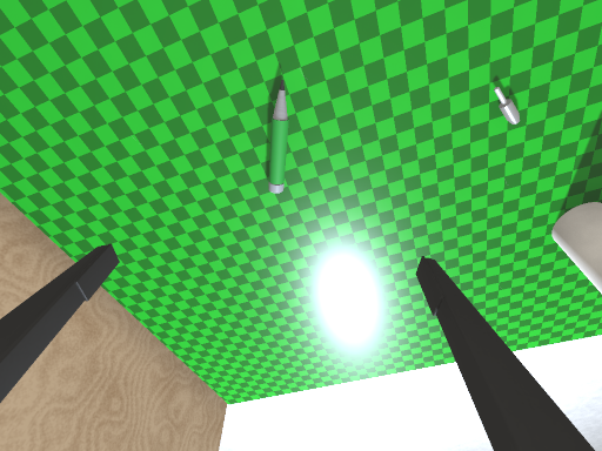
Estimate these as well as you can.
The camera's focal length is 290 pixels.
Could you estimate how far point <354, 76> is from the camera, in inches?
Around 9.7 in.
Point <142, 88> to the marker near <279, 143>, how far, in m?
Around 0.125 m.
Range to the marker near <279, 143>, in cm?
Around 26.2 cm.
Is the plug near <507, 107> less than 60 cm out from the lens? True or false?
True.
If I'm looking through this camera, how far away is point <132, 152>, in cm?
Around 28.1 cm.
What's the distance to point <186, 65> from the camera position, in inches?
Around 9.4 in.
